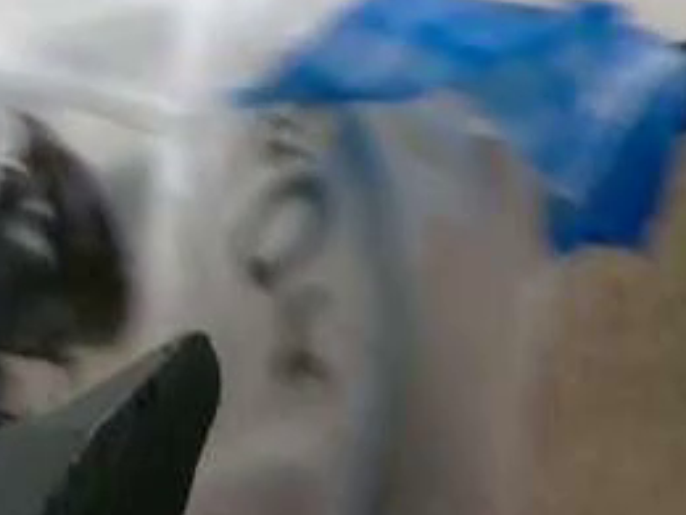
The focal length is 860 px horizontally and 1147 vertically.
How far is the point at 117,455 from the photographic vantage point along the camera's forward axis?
9.4cm

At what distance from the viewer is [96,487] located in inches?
3.52

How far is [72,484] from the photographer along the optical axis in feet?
0.281

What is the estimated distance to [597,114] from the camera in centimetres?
23.2

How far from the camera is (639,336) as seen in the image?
46.0 centimetres

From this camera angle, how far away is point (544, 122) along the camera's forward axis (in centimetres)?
23.2

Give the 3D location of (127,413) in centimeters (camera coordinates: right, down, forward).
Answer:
(-2.3, 1.3, 9.9)

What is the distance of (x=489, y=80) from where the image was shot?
230 millimetres

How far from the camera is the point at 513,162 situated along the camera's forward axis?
0.760 ft

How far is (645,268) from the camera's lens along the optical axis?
476 mm

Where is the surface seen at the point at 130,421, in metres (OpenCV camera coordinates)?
(-0.023, 0.014, 0.098)
